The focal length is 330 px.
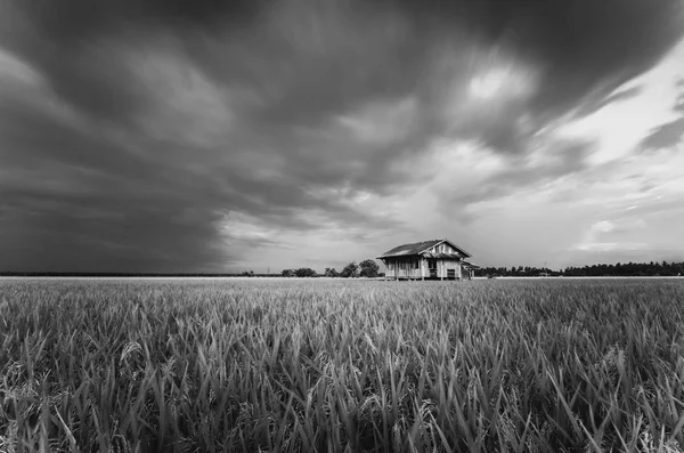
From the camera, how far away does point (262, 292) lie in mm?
10289

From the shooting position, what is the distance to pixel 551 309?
5.43 m

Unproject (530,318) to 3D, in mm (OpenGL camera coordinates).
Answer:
(2293, -1122, -3994)

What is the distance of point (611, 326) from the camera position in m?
3.27

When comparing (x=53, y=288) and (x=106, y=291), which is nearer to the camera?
(x=106, y=291)

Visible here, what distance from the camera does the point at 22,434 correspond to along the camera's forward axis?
1261 mm

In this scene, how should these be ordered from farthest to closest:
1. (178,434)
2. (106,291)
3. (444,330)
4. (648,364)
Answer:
(106,291)
(444,330)
(648,364)
(178,434)

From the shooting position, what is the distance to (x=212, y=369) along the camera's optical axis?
1.90 metres

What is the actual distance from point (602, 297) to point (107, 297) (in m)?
11.4

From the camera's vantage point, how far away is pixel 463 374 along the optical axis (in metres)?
1.87

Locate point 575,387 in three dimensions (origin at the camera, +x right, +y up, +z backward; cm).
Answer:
(125, -86, -176)

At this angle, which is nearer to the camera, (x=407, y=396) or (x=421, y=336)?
(x=407, y=396)

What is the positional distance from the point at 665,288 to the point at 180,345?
14527 millimetres

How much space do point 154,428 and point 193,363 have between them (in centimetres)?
99

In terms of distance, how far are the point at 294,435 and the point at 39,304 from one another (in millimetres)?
6678

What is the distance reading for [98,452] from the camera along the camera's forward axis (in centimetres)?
115

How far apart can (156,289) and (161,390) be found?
38.2 ft

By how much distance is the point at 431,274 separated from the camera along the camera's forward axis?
42594 millimetres

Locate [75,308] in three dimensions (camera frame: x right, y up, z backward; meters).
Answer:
(-4.29, -1.32, -5.30)

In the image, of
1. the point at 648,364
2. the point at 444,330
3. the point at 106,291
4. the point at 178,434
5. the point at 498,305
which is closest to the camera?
the point at 178,434

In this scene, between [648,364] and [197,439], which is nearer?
[197,439]

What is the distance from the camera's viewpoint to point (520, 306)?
569 cm

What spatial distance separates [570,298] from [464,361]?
6.48 meters
